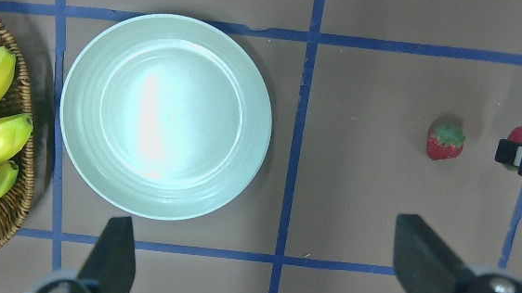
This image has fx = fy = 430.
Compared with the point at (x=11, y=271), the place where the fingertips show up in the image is higher.
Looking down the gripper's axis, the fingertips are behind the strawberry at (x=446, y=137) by 9.7 inches.
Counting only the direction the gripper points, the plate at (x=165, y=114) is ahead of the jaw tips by 10.4 inches.
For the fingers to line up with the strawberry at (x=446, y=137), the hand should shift 7.2 inches right.
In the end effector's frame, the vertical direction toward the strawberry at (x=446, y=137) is down.
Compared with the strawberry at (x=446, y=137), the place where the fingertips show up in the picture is lower.
